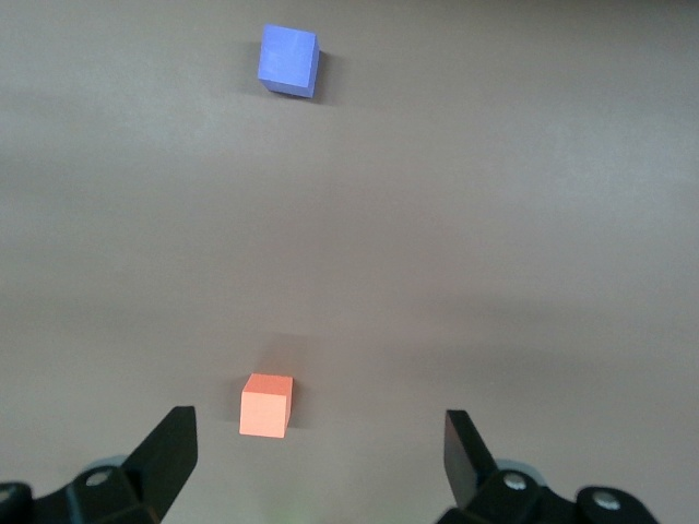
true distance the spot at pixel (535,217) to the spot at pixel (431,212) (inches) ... 5.7
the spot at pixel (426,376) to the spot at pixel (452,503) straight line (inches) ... 8.7
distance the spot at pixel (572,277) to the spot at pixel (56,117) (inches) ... 28.9
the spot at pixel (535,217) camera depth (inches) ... 22.8
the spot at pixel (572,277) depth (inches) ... 23.4
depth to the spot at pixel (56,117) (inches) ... 21.7
